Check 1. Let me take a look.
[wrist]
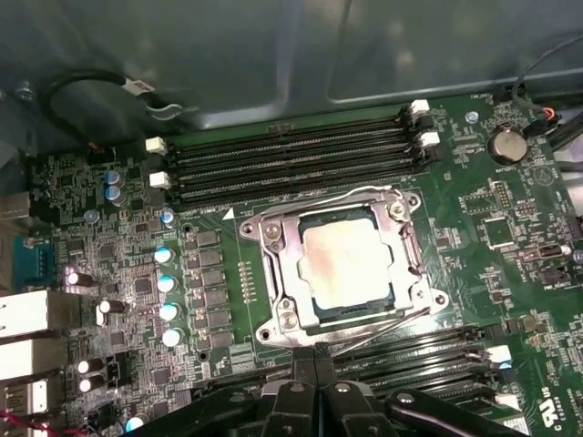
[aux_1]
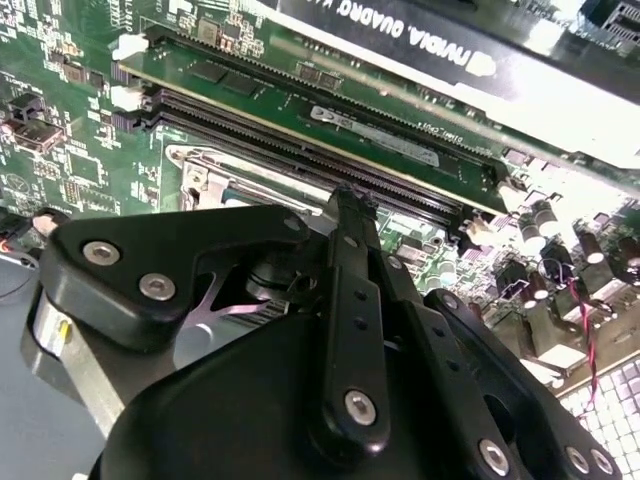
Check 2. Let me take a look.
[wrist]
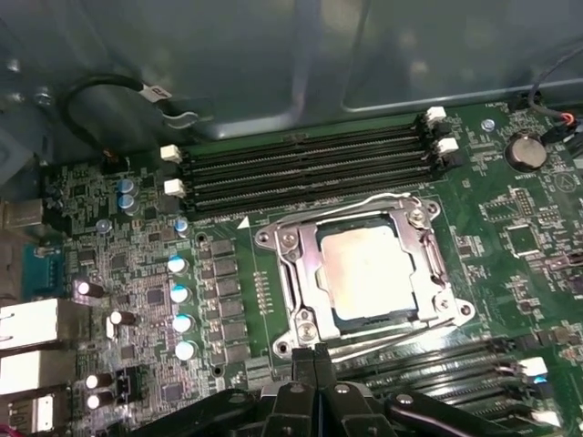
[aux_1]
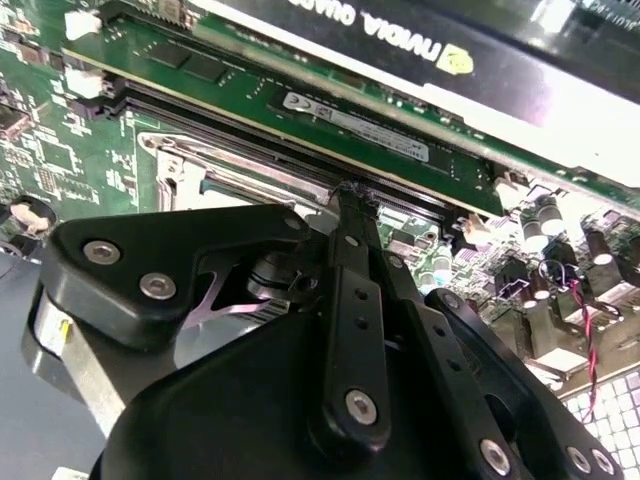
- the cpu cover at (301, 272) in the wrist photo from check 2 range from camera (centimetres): 18.1
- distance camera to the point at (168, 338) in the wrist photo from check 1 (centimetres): 17.3
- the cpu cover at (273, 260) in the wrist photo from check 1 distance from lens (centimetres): 18.9
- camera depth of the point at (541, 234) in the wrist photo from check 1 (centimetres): 20.5
